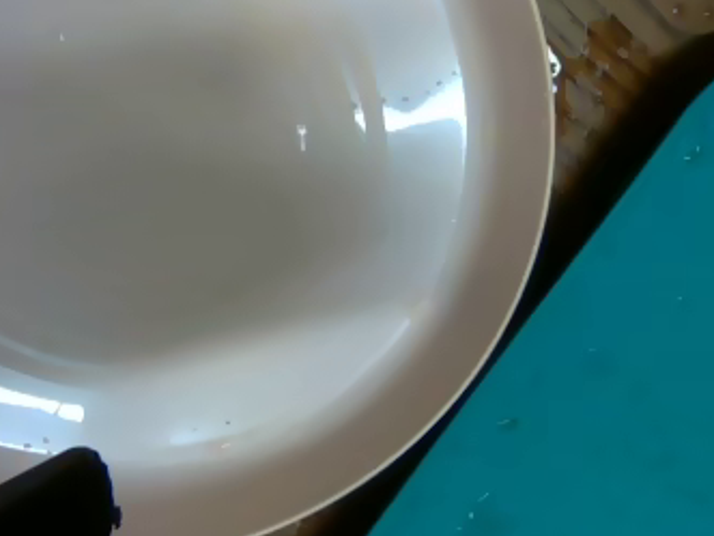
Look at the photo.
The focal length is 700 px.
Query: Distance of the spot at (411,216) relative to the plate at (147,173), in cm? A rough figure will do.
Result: ~7 cm
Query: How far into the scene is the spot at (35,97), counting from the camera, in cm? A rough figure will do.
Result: ~16 cm
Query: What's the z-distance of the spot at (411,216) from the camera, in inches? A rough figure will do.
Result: ~7 in
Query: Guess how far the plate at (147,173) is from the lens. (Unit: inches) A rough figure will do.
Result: ~7 in
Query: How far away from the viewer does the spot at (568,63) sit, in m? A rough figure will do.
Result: ~0.19 m
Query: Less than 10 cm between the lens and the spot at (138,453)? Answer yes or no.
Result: no
